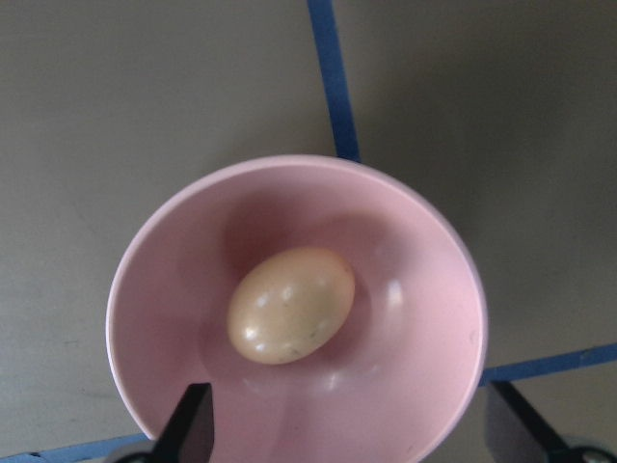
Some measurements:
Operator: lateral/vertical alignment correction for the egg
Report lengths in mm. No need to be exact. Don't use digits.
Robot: Twenty-one millimetres to the left, then twenty-seven millimetres up
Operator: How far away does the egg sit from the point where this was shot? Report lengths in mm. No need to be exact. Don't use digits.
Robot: One hundred seventy-eight millimetres
